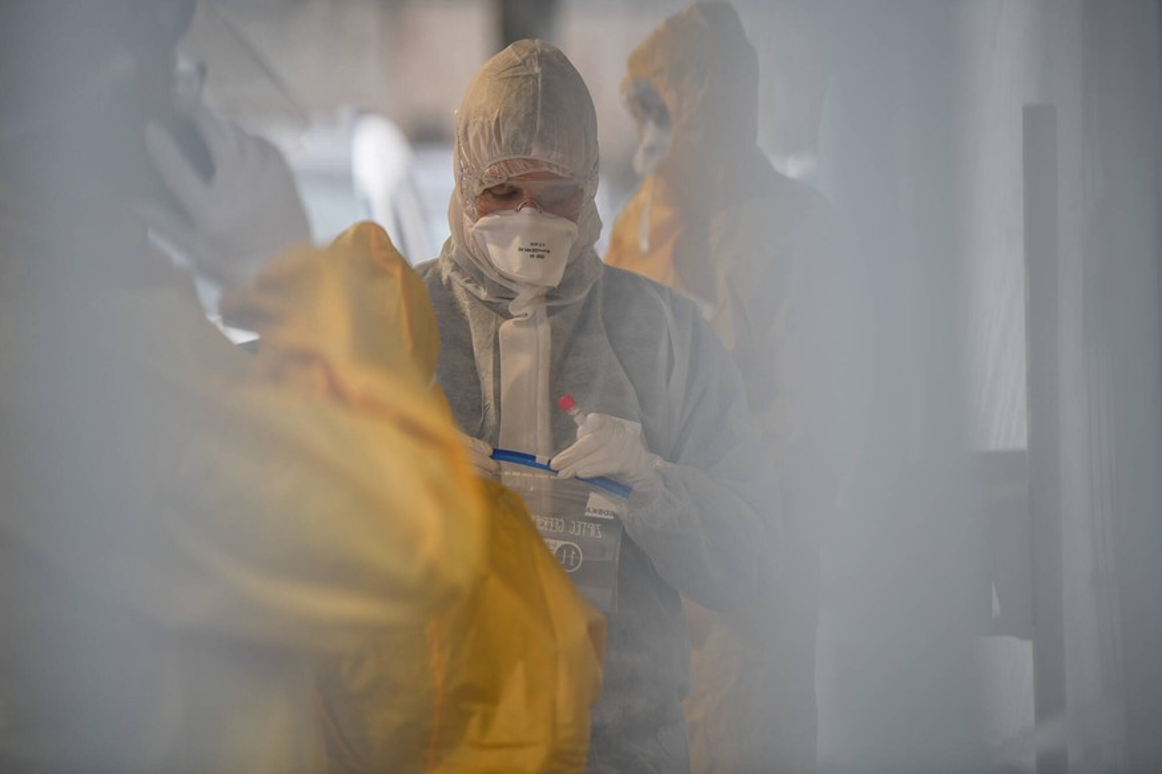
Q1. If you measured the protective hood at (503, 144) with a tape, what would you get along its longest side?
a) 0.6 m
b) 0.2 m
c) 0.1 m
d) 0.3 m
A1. d)

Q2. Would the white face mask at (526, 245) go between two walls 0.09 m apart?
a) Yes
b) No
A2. b)

